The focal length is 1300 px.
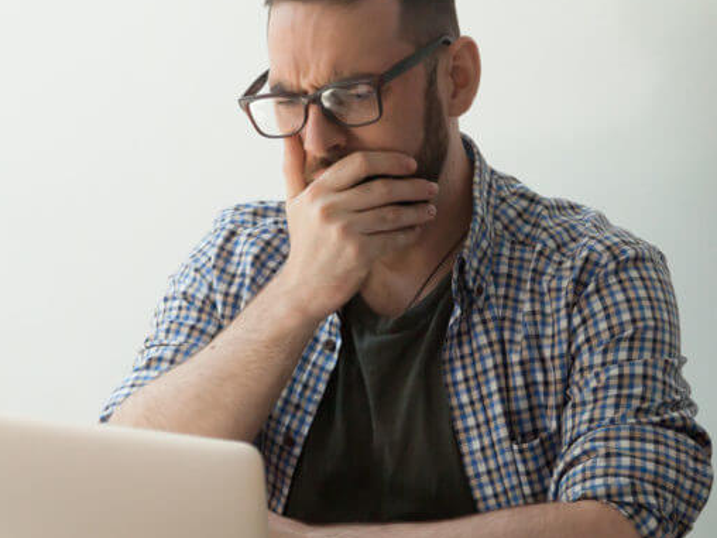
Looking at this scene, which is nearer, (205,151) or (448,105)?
(448,105)

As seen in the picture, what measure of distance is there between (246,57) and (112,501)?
4.74 feet

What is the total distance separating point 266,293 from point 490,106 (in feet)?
2.03

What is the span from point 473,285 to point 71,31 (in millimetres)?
1138

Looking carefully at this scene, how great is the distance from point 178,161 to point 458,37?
0.75 meters

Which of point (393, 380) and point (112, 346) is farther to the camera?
point (112, 346)

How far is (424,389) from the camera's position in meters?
1.70

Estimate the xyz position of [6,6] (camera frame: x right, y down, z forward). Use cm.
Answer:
(-68, -51, 252)

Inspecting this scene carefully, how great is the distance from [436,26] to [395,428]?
1.78ft

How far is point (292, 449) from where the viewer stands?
68.8 inches

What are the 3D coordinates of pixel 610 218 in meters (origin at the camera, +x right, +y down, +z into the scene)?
(0.39, -0.08, 2.04)

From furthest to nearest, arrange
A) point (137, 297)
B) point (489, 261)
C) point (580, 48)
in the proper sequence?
point (137, 297)
point (580, 48)
point (489, 261)

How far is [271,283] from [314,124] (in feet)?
0.70

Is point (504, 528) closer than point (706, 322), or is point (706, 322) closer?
point (504, 528)

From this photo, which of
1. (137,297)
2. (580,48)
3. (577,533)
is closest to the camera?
(577,533)

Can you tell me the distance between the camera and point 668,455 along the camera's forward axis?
148 centimetres

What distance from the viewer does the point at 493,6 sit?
6.89 ft

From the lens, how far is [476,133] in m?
2.14

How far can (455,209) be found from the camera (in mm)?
1833

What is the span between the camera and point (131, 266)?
2.45 meters

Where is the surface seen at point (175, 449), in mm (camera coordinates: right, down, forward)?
(-135, 134, 962)

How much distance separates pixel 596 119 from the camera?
2.04 m

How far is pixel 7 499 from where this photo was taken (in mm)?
1012
